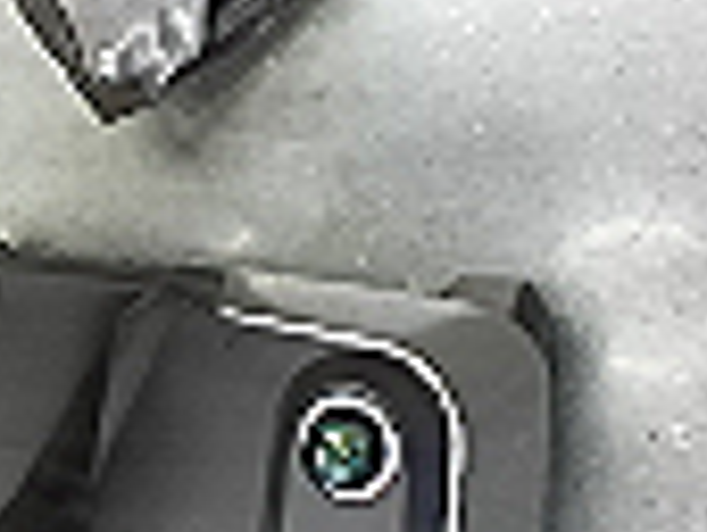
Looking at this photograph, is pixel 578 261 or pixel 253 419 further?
pixel 578 261

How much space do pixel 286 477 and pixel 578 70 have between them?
0.404 metres

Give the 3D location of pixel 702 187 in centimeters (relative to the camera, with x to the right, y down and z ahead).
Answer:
(25.4, -5.9, 58.5)

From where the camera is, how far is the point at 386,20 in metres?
0.681

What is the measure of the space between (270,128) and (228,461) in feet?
1.275

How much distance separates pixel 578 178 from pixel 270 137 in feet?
0.935

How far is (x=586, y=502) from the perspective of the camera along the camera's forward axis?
0.615 m

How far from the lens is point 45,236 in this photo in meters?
0.848

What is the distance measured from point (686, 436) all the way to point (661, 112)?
242 mm

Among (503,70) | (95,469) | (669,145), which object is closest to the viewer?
(95,469)

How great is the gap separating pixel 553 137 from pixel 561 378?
193mm

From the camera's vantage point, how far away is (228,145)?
74.6cm

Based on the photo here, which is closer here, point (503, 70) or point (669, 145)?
point (669, 145)

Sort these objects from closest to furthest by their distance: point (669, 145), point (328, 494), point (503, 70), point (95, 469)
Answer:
point (328, 494)
point (95, 469)
point (669, 145)
point (503, 70)

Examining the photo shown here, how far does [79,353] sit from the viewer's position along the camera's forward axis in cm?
53.8

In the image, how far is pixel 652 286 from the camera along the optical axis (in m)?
0.598

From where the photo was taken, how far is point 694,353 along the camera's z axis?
23.09 inches

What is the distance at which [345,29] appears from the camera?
0.696 metres

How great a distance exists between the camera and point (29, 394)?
54.7cm

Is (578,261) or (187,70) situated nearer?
(578,261)

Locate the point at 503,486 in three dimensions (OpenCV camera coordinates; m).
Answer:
(0.079, 0.119, 0.424)

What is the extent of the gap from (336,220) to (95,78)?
257mm

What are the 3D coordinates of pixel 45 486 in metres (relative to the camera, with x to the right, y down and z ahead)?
(-0.220, 0.158, 0.523)
